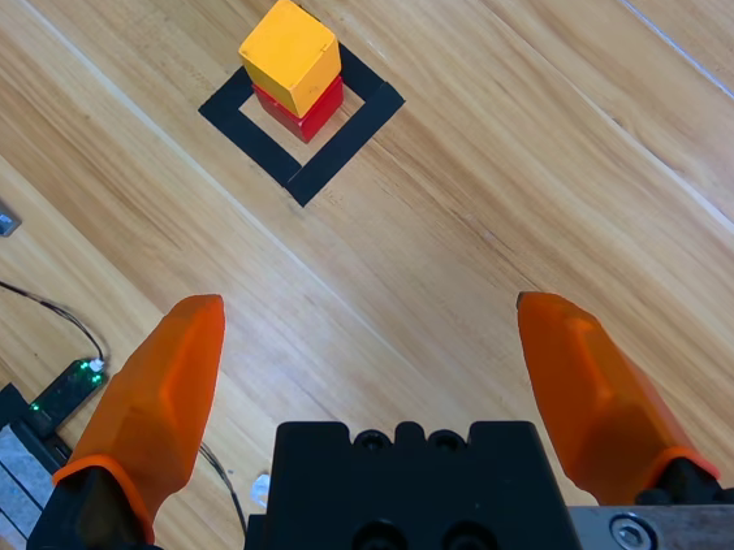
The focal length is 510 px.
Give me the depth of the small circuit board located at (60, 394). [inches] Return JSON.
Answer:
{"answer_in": 12.9}
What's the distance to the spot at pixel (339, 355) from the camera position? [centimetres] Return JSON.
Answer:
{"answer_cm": 34.4}
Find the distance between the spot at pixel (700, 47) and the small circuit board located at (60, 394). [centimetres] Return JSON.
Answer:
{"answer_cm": 49.3}
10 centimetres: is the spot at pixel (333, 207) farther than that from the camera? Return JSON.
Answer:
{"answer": true}
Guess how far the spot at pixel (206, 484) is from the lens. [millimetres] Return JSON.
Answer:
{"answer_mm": 339}
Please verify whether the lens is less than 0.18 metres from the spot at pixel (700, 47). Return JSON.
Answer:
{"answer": false}
